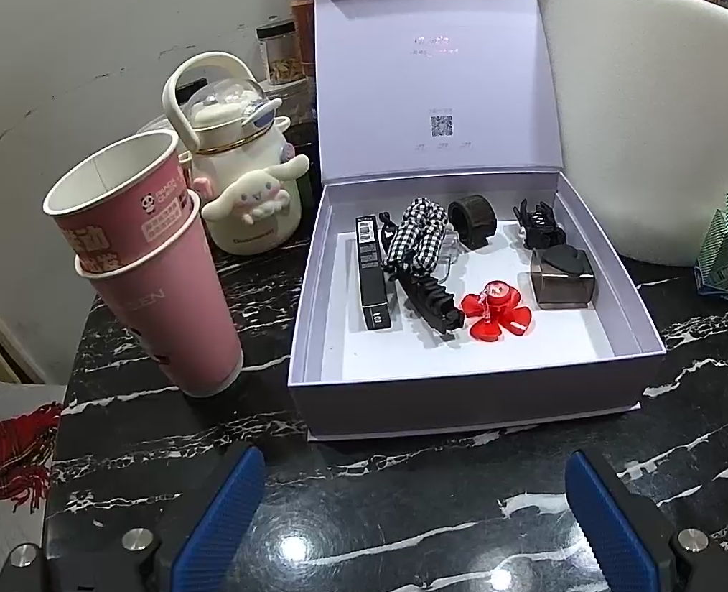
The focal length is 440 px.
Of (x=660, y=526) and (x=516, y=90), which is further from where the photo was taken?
(x=516, y=90)

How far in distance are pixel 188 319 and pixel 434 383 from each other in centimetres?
15.2

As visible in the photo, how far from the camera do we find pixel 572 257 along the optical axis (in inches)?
12.27

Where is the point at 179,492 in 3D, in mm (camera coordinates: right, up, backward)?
(-126, -127, -255)

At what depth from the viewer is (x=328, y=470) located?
10.08 inches

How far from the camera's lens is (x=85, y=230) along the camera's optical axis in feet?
0.626

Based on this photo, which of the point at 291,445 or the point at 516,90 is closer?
the point at 291,445

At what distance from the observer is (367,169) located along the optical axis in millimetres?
389

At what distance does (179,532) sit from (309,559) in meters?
0.172

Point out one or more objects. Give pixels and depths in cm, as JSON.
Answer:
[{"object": "smoky case", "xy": [564, 273], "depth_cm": 30.5}, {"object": "red flower clip", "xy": [496, 312], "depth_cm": 31.5}, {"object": "black hair clip", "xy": [431, 305], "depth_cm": 30.8}, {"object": "white foam sheet", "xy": [665, 108], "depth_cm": 26.9}, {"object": "checked scrunchie", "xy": [417, 237], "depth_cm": 32.9}, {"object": "lid", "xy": [428, 79], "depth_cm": 37.2}]

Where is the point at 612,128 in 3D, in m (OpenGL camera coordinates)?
(0.208, 0.148, -0.316)

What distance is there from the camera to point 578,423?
251 mm

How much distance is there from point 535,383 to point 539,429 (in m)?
0.046

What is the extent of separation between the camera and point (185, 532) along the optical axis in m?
0.075

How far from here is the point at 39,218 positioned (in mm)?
590

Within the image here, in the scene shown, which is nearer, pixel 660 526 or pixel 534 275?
pixel 660 526

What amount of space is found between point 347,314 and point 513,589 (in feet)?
0.762

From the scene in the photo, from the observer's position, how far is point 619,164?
0.324 meters
